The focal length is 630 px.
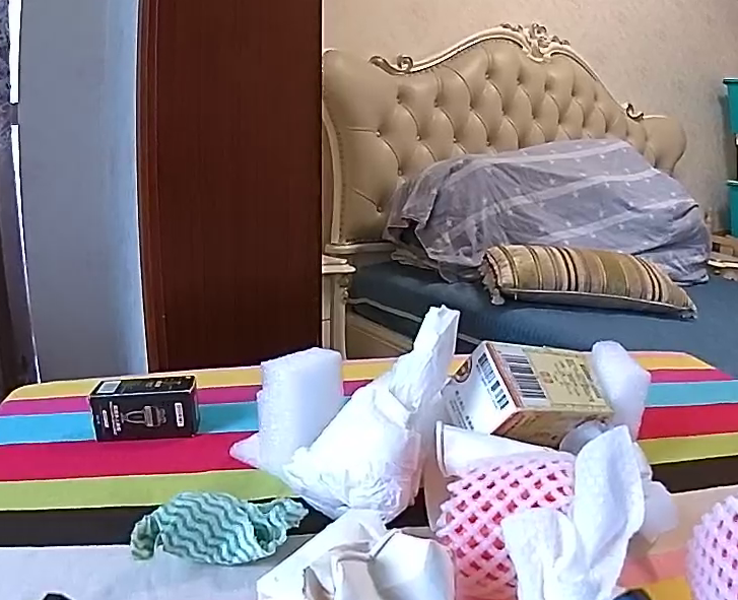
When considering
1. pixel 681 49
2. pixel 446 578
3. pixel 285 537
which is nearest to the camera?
pixel 446 578

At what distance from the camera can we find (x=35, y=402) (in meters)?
0.53

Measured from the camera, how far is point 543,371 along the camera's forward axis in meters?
0.37

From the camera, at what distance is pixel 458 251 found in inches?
73.42

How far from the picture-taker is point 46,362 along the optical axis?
1.58 meters

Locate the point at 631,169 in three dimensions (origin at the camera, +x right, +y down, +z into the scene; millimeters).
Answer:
(958, -516, 2138)

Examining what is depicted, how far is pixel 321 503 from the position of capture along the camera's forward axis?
33.7cm

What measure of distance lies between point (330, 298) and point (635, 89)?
2.02 meters

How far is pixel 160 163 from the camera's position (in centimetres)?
83.5

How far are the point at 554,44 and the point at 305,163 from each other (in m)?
2.01

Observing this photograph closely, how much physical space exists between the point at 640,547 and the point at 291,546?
0.20 meters

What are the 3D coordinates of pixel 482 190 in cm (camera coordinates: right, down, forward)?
(34.7, -34.5, 189.0)

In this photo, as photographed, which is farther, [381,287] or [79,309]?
[381,287]

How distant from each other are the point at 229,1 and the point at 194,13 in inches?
2.22

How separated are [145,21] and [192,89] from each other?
0.422 ft

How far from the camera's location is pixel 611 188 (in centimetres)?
202.2

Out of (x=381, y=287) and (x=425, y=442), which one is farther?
(x=381, y=287)

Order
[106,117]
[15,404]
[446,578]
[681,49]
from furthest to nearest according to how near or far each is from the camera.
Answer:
[681,49], [106,117], [15,404], [446,578]

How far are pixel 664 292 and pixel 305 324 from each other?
3.275ft

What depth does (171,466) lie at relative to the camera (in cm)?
41.2

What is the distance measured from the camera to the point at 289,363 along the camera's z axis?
383 millimetres

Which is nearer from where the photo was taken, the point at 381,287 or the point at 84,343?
the point at 84,343

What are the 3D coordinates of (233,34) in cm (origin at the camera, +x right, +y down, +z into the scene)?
(-19.1, -39.9, 84.9)
